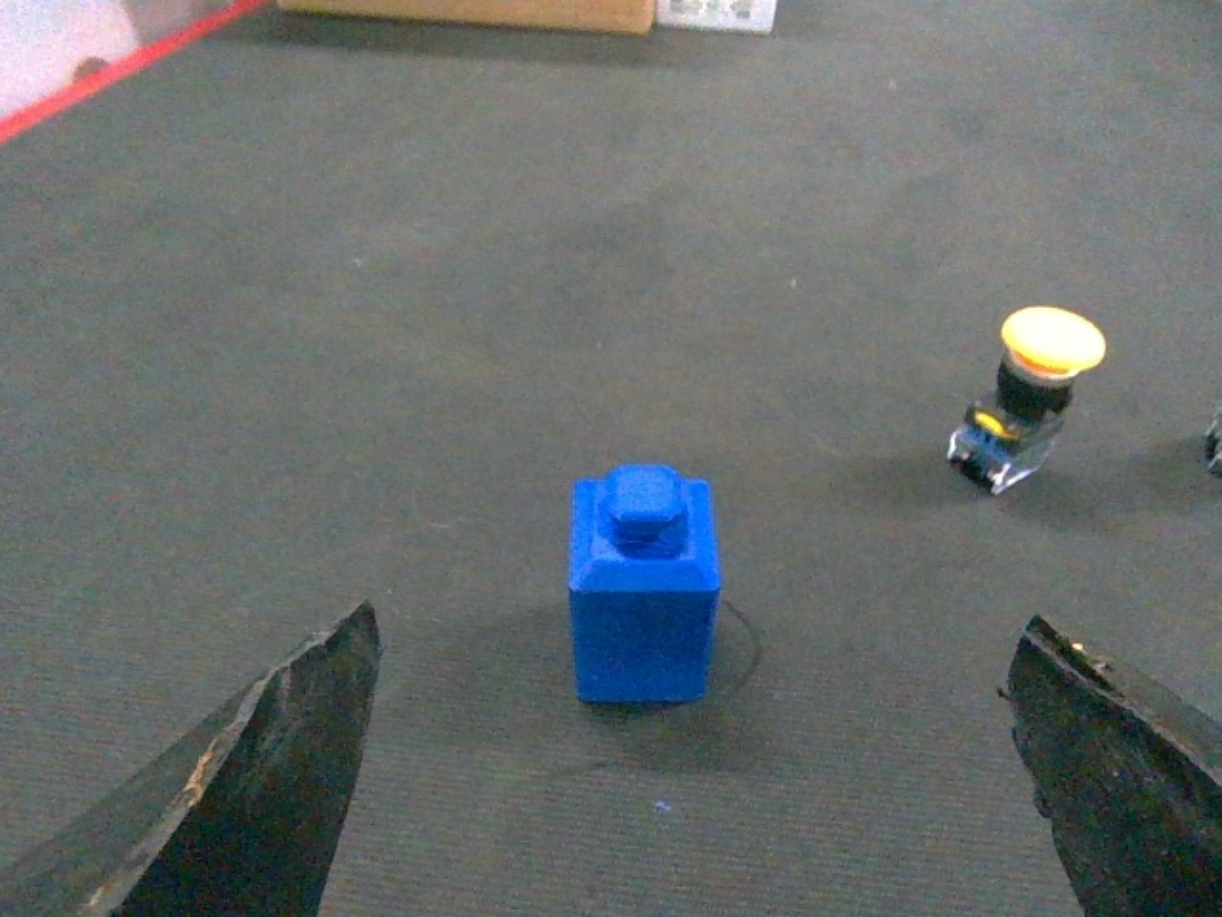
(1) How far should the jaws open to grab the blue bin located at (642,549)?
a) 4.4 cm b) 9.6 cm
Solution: a) 4.4 cm
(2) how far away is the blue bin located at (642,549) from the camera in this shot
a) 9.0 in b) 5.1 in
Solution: a) 9.0 in
